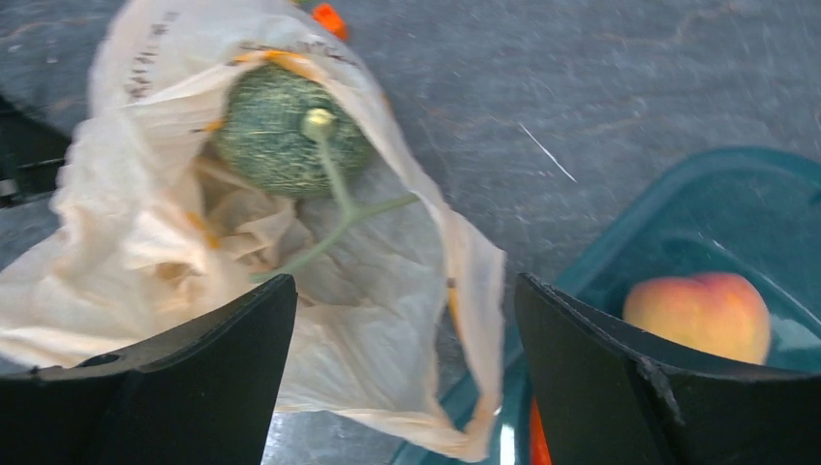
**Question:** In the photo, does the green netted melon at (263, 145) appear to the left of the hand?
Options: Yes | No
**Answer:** Yes

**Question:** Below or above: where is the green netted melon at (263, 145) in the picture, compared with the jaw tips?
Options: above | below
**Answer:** above

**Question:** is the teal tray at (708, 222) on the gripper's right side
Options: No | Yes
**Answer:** Yes

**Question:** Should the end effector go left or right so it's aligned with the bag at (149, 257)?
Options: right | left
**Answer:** left

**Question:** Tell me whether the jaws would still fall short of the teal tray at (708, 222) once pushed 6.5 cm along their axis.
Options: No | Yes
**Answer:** Yes

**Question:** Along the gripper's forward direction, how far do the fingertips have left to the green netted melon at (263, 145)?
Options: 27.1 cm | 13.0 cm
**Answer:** 13.0 cm

